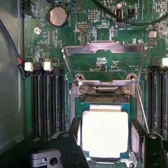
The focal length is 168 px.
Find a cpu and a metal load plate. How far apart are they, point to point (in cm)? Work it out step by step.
Cpu: at (105, 133), depth ≈ 14.0 cm
Metal load plate: at (105, 47), depth ≈ 12.1 cm
Difference in the image plane ≈ 6.9 cm
Depth difference = 14.0 - 12.1 = 1.9 cm
Total distance = √(difference in the image plane² + depth difference²) = √(6.9² + 1.9²) = 7.2 cm
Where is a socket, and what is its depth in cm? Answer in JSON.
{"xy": [102, 98], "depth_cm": 17.5}
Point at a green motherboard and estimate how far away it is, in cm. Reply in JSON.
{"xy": [83, 31], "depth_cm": 18.1}
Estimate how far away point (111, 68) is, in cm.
17.9
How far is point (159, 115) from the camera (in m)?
0.171
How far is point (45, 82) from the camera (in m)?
0.182
